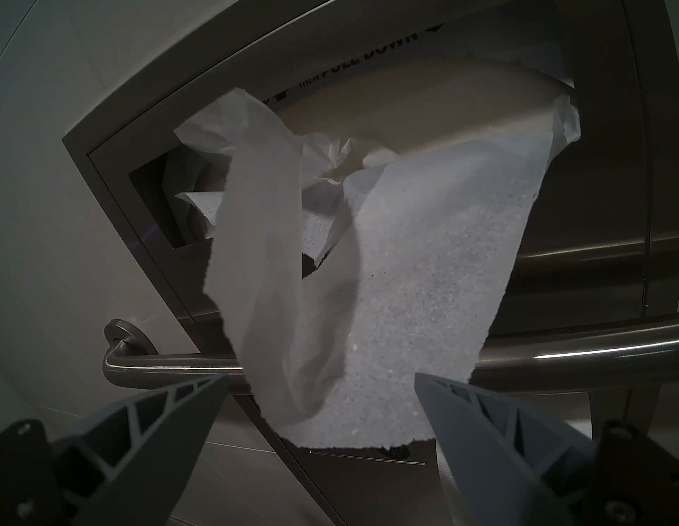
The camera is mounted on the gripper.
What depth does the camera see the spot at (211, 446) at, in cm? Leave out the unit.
54.5
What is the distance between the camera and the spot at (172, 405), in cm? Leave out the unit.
8.4
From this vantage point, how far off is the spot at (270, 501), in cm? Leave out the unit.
61.1
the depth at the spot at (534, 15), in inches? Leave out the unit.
6.5
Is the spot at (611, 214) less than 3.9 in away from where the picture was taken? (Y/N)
N
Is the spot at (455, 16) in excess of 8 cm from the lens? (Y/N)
Y
